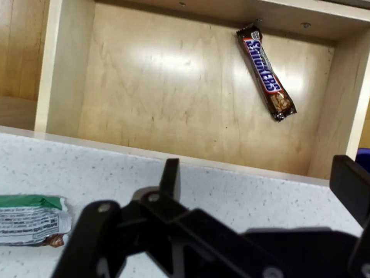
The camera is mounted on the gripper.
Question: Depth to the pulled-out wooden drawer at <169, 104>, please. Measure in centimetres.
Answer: 41.0 centimetres

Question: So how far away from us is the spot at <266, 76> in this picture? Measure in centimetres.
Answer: 37.9 centimetres

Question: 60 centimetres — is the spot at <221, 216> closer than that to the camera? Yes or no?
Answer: yes

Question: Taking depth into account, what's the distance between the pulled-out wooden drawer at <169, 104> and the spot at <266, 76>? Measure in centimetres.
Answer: 14.1 centimetres

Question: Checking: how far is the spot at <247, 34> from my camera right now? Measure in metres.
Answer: 0.380 metres

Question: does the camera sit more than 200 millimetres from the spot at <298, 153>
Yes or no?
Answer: yes

